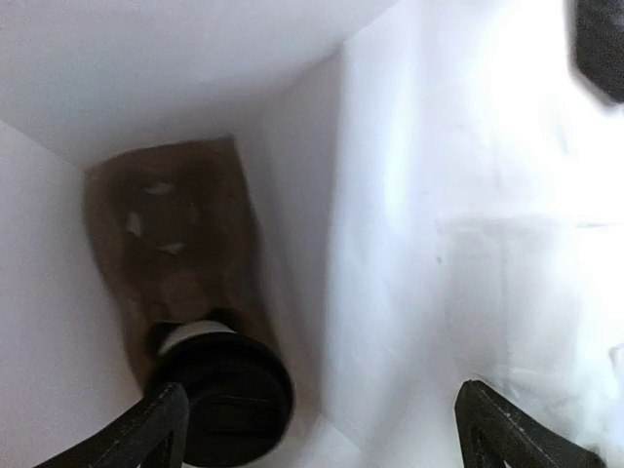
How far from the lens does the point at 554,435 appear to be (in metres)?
0.054

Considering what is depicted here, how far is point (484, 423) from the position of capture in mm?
77

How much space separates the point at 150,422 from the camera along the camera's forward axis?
0.236 ft

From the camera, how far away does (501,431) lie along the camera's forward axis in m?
0.067

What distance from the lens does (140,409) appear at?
73 millimetres

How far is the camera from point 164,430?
3.08 inches

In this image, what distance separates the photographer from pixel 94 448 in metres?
0.053

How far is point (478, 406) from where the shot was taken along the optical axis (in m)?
0.081

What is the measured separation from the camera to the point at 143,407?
0.075 m
